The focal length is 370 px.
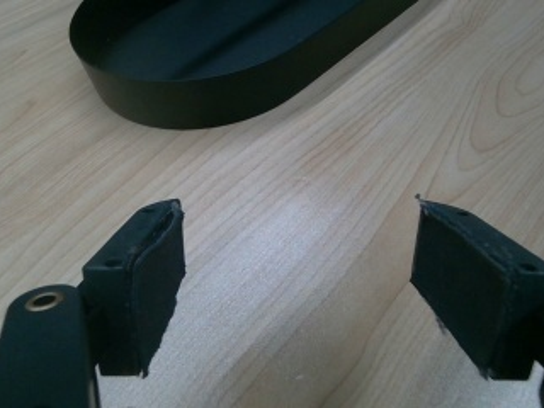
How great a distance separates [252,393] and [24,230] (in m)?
0.128

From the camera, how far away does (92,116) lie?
0.211 m

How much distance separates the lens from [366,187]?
16.7 cm

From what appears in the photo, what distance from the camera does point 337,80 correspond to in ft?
0.697

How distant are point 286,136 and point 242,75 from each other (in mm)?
37

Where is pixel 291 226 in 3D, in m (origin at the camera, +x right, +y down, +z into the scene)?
(0.008, 0.010, 0.158)

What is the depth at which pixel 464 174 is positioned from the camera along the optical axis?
167 millimetres

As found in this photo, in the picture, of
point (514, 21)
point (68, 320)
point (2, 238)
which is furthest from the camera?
point (514, 21)

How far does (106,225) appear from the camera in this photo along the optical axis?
16.5 cm

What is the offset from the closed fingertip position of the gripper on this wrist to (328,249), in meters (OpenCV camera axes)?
(0.016, 0.011, 0.037)

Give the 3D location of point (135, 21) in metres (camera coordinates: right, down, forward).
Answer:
(-0.097, -0.130, 0.259)

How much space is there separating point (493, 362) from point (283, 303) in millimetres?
78

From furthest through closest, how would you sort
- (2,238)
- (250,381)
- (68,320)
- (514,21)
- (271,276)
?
(514,21) > (2,238) > (271,276) > (250,381) > (68,320)

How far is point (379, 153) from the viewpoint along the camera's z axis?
17.8cm

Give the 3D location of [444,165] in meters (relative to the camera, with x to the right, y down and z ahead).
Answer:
(0.079, -0.018, 0.171)

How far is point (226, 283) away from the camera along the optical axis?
0.475 ft

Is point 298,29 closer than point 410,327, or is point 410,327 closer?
point 410,327

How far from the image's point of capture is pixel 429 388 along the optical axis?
0.388 feet

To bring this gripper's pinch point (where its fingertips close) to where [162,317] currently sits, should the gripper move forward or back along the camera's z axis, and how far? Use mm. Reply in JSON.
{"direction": "back", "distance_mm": 27}

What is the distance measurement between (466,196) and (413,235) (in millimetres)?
32

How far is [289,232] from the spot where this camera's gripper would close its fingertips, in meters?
0.043

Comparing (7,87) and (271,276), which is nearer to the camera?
(271,276)

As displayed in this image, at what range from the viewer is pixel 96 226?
0.542 feet

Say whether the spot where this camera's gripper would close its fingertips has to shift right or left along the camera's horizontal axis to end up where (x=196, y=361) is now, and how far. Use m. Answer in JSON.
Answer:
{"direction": "left", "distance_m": 0.034}

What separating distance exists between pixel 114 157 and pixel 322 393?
148 mm

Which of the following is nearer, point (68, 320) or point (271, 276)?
point (68, 320)

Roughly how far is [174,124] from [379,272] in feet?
0.418
